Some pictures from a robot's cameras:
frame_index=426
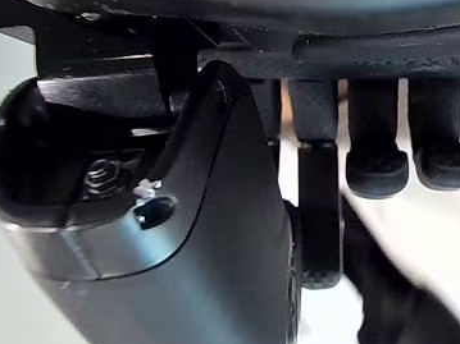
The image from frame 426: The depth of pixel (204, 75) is 0.065 metres.
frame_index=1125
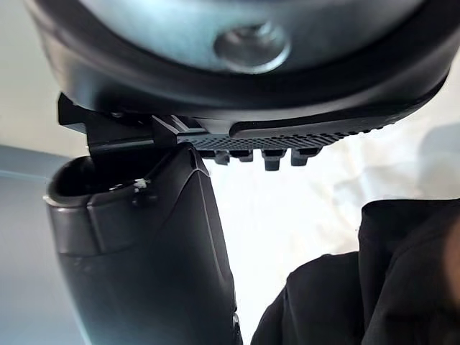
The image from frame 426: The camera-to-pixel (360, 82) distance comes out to 0.118 metres.
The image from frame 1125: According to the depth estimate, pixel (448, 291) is 0.083 metres from the camera.
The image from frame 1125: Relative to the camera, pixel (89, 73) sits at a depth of 0.052 metres.
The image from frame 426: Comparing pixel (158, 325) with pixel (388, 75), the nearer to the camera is pixel (158, 325).
